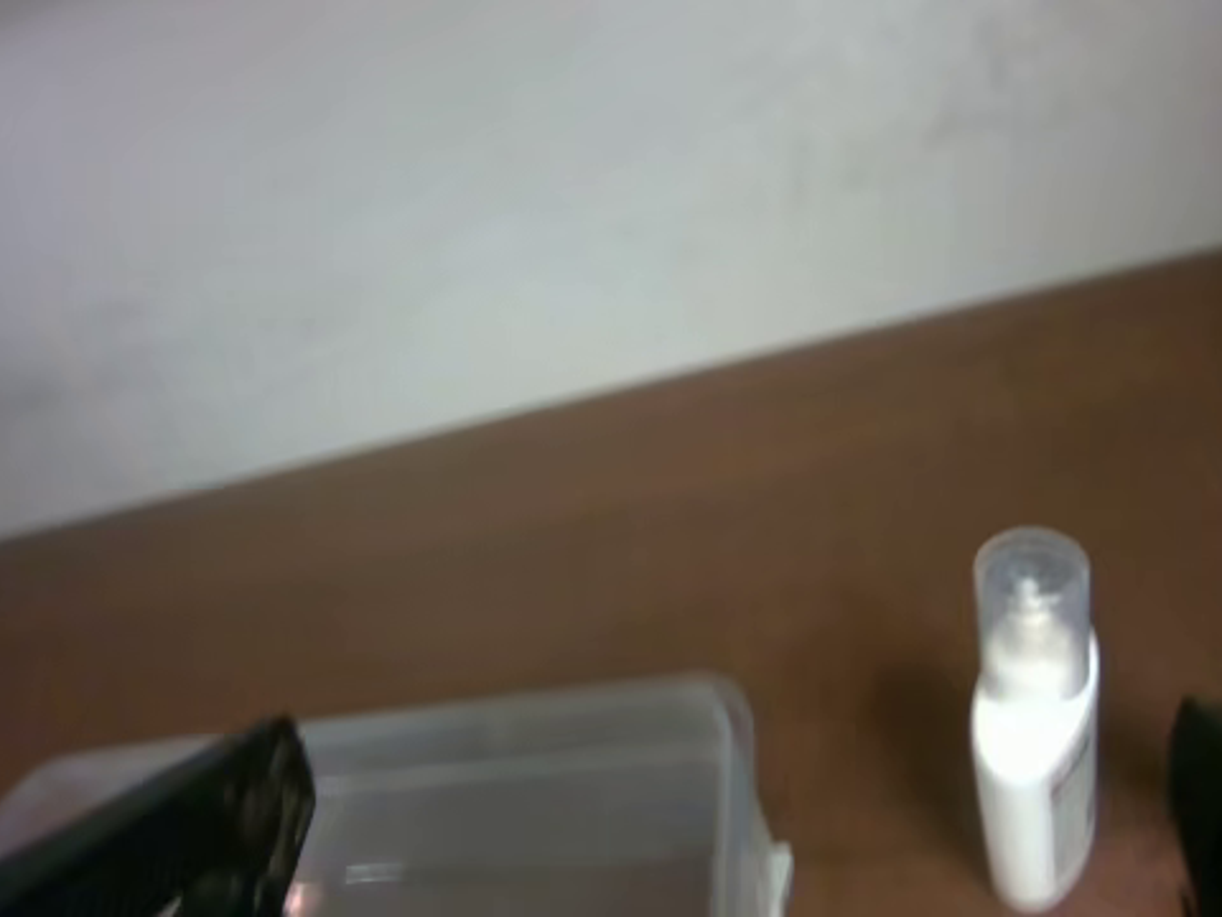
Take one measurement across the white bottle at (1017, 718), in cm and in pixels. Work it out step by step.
Physical size ≈ 3.4 cm
Edges: (973, 718), (1093, 720)
Apparent size = √((1093 - 973)² + (720 - 718)²) = 120 px
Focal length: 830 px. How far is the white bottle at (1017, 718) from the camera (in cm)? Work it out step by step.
Depth = focal length × physical size / apparent size = 830 × 3.4 / 120 = 23.5 cm
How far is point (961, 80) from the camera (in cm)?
53.2
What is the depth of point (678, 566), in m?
0.482
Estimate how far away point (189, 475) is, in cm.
74.6
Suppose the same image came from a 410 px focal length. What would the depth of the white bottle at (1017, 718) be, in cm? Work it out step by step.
Depth = focal length × physical size / apparent size = 410 × 3.4 / 120 = 11.6 cm
